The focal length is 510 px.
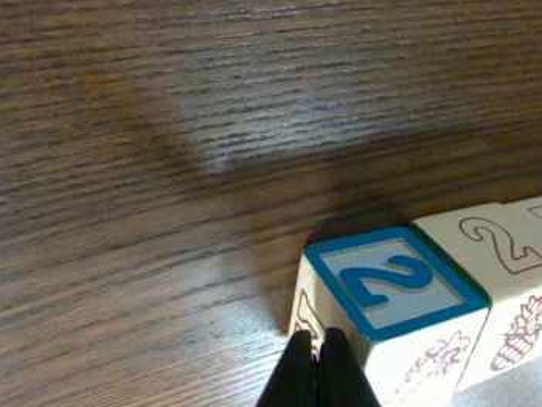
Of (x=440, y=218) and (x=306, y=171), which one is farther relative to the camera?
(x=440, y=218)

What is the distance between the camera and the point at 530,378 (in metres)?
0.219

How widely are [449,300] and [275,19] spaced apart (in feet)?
0.209

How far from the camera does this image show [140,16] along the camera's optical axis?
73mm

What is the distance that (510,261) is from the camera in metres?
0.111

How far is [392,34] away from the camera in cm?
9.1

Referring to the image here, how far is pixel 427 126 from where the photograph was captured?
0.107 meters

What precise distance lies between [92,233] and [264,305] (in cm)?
4.4

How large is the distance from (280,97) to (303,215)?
28mm

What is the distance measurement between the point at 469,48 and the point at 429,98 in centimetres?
1.3

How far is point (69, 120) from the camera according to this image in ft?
0.255

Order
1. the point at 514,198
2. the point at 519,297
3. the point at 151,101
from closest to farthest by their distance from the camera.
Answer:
the point at 151,101
the point at 519,297
the point at 514,198

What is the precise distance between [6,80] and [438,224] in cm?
9.4

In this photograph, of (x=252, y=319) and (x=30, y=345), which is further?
(x=252, y=319)

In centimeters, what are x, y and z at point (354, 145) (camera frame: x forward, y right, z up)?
(10.2, 1.7, 1.2)

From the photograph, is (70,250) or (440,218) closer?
(70,250)

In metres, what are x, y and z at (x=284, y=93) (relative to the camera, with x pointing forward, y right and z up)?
(0.089, 0.003, 0.020)

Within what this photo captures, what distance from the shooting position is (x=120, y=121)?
0.081 meters

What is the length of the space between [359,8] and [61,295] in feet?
0.240

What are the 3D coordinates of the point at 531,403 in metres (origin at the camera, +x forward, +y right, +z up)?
(0.238, 0.128, -0.098)

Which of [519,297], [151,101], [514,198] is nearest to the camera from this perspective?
[151,101]

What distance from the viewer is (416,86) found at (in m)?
0.100

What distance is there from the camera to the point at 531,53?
108 mm
